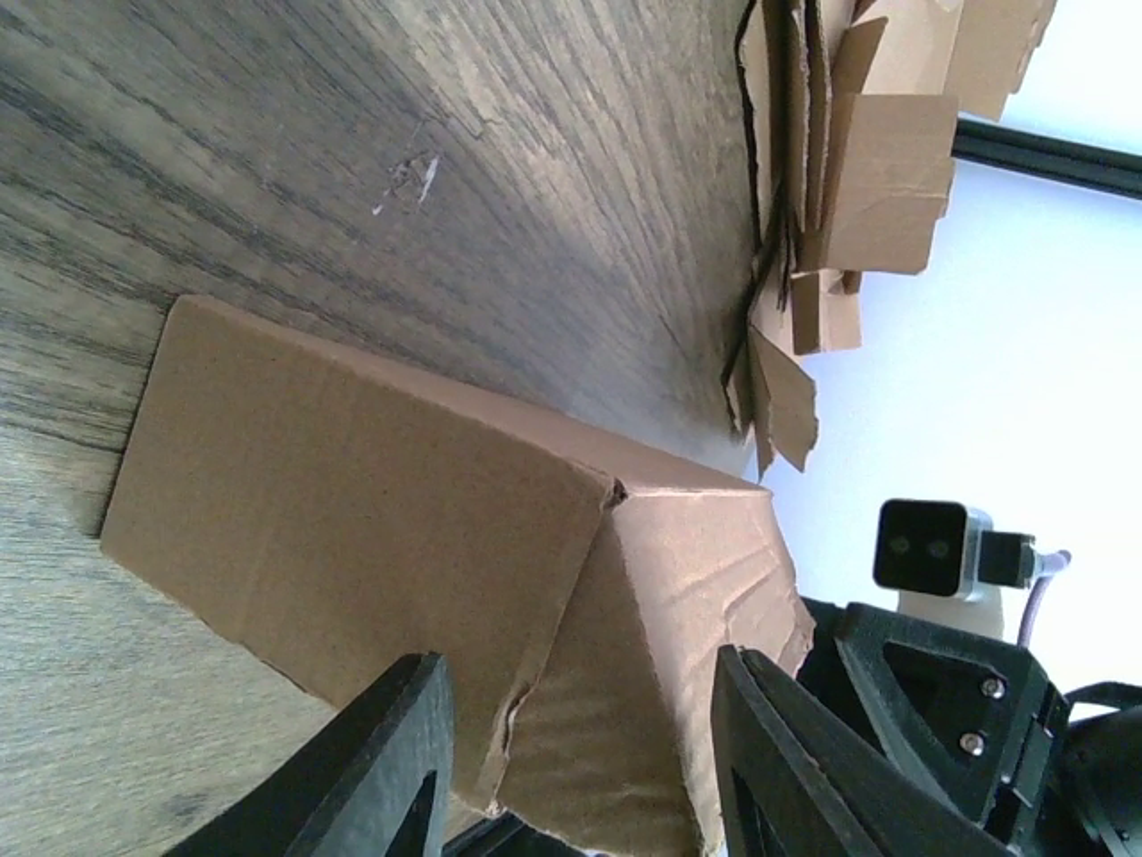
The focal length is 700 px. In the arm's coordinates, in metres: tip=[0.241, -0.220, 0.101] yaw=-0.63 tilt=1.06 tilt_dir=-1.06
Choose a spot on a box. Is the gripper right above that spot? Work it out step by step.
Box: pixel (354, 509)
Spot straight below the gripper: (565, 679)
Gap right in the picture ≈ 0.004 m
Gap up in the picture ≈ 0.004 m
Picture right, in the arm's axes = (cos(yaw), sin(yaw)) = (cos(-0.63), sin(-0.63)) = (0.808, -0.589)
Picture up, in the arm's axes = (-sin(yaw), cos(yaw)) = (0.589, 0.808)
Move = gap right × picture right + gap up × picture up = 0.004 × (0.808, -0.589) + 0.004 × (0.589, 0.808) = (0.006, 0.001) m
Target = tip + move = (0.241, -0.220) + (0.006, 0.001) = (0.247, -0.219) m
Distance to move = √(0.006² + 0.001²) = 0.006 m
Lined up (within 0.02 m)? 0.006 < 0.02, so yes
